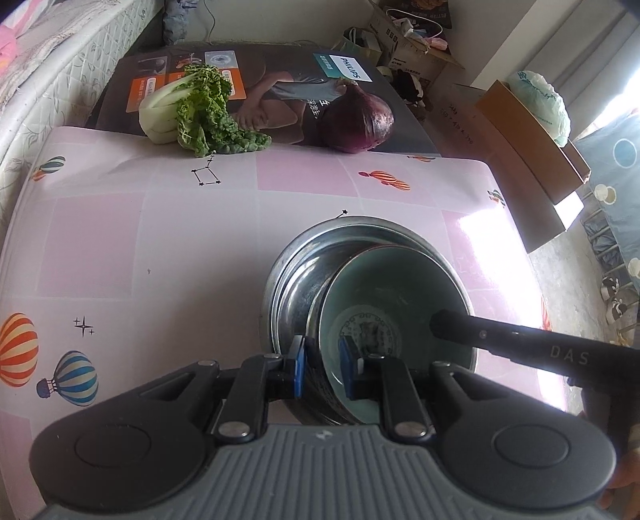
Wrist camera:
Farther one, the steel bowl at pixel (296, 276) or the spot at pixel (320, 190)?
The spot at pixel (320, 190) is further.
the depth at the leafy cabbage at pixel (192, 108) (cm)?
That's 27.0 cm.
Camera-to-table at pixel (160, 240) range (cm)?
The table at pixel (160, 240) sits about 21.7 cm away.
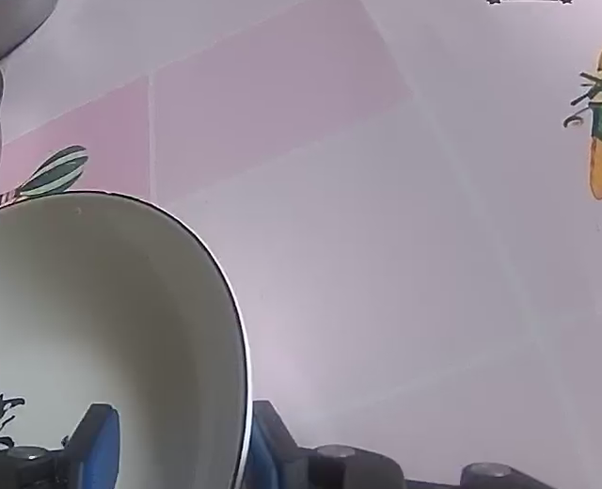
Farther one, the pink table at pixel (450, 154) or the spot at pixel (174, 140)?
The spot at pixel (174, 140) is further.
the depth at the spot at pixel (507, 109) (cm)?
That's 21.6 cm.
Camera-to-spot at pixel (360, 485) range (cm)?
The spot at pixel (360, 485) sits about 9.0 cm away.
